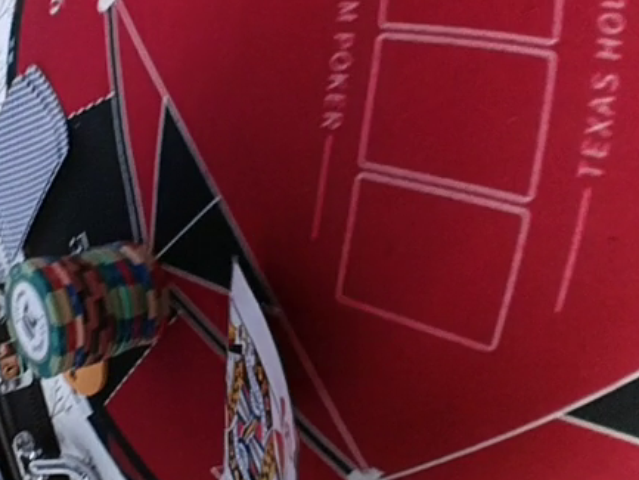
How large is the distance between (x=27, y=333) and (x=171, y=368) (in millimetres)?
56

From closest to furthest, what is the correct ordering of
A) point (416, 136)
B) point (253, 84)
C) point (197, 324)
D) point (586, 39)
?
point (586, 39) < point (416, 136) < point (253, 84) < point (197, 324)

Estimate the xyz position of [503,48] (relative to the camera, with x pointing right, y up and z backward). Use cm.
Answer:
(4.4, 4.5, -10.8)

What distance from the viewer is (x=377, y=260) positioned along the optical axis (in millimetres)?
131

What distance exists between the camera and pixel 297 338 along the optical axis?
0.483ft

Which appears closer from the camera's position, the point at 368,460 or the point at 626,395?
the point at 626,395

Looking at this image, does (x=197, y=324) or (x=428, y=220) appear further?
(x=197, y=324)

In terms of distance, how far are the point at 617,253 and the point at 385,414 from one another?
0.247ft

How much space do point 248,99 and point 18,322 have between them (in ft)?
0.350

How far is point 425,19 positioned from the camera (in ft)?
0.382

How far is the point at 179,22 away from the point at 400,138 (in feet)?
0.297

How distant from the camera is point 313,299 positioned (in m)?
0.143

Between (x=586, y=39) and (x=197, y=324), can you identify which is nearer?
(x=586, y=39)

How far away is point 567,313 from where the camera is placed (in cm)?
10.7

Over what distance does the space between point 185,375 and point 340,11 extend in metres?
0.134

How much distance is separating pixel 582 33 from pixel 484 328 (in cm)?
7.4

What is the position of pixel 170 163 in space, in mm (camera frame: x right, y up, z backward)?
(-51, 27, -166)

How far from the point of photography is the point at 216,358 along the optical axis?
6.53 inches

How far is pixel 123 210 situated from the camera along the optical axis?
18.2cm

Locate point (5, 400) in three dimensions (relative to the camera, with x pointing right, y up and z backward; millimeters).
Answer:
(-167, -86, -223)

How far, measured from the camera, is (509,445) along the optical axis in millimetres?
117

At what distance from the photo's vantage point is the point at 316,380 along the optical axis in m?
0.145

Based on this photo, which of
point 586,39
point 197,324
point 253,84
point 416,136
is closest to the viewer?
point 586,39
